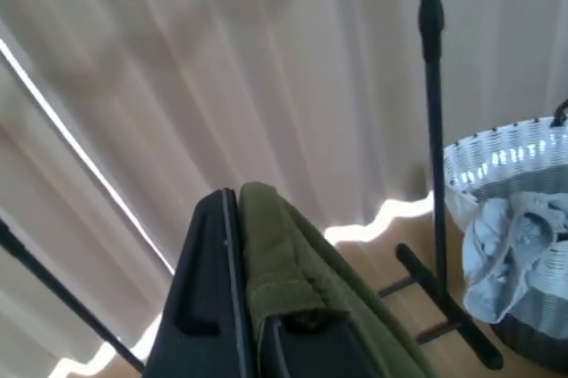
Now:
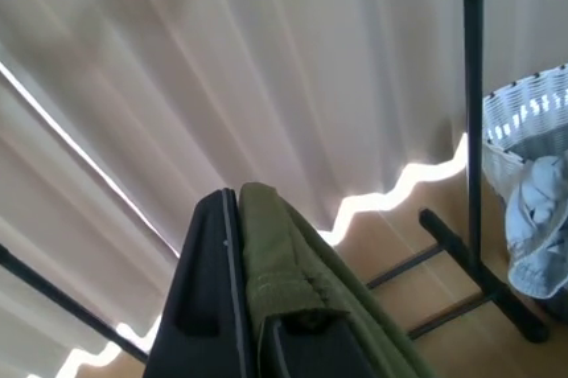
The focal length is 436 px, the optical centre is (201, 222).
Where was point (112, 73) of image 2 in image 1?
[128, 101]
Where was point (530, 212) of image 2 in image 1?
[481, 245]
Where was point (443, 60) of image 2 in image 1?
[419, 111]
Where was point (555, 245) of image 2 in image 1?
[503, 275]
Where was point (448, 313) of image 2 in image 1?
[416, 340]
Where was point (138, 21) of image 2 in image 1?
[154, 59]
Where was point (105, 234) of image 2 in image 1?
[105, 246]
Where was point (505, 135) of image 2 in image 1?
[469, 180]
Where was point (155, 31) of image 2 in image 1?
[168, 67]
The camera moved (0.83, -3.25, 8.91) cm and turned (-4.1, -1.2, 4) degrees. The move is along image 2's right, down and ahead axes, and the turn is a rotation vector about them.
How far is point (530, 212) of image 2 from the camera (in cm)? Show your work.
Match in image 1: (481, 245)
Lens distortion: small
Without the rotation = (481, 245) rotated by (4.1, 1.2, -4) degrees = (494, 194)
Shift in x = 494 - 530 = -36 px
Pixels from centre = 494 - 201 = 293 px
Depth = (focal length * move right - pixels from centre * move ahead) / shift = (436 * 0.83 - 293 * 8.91) / (-36) = (361.88 - 2610.63) / (-36) = -2248.75 / (-36) = 62.5 cm
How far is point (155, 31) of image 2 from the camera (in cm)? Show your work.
Match in image 1: (168, 67)
Lens distortion: small
Without the rotation = (168, 67) rotated by (4.1, 1.2, -4) degrees = (164, 34)
Shift in x = 164 - 155 = 9 px, too small to triangulate
Depth by eye ~ 73.4 cm
